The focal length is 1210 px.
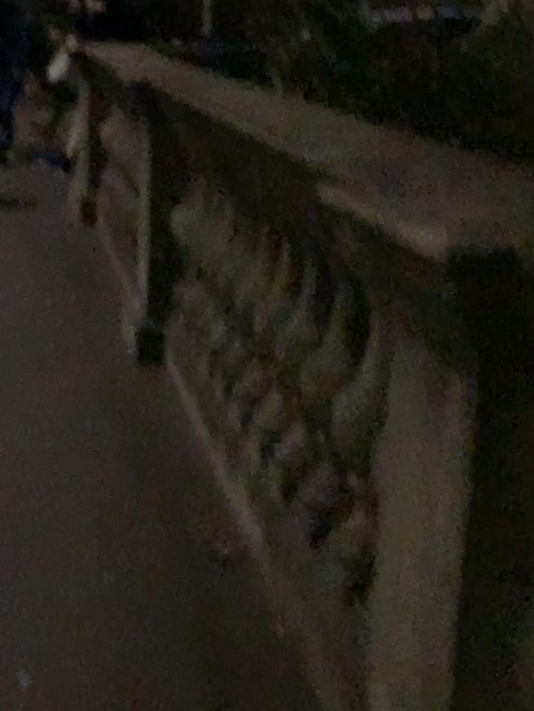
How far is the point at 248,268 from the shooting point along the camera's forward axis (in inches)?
134

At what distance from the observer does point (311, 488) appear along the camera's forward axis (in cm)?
265

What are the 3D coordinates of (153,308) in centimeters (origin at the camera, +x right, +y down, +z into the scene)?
(-43, -18, 459)

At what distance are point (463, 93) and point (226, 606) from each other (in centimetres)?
169

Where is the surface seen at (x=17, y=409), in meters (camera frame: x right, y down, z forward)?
(-0.85, 0.18, 4.07)

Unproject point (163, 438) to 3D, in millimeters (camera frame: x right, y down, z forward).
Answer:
(-328, 263, 3851)

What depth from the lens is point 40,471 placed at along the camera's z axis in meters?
3.54

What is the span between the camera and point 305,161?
2.26 meters

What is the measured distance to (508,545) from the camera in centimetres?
149

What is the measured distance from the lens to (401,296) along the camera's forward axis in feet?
5.07

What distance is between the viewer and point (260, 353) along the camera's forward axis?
3.20 metres

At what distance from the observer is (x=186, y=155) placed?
4.09 metres

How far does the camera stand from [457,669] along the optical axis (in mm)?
1521
